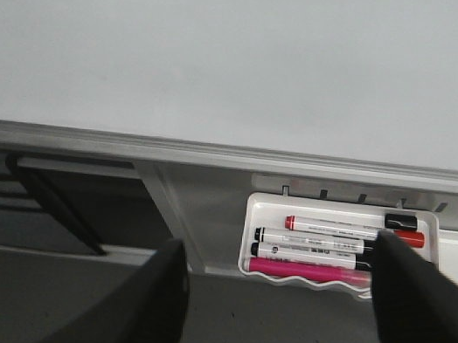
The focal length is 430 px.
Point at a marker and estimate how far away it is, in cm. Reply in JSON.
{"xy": [298, 223], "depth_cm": 44.5}
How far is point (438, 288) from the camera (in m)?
0.084
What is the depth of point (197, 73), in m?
0.299
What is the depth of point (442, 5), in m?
0.261
